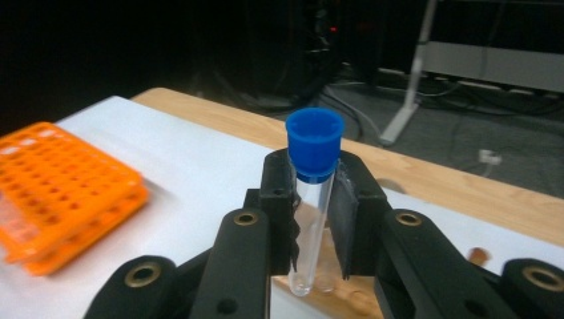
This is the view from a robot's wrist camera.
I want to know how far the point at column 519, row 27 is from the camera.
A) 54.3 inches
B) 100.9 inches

A

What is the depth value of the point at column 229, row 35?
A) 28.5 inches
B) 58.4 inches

B

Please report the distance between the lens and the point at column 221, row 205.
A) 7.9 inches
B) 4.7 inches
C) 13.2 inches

C

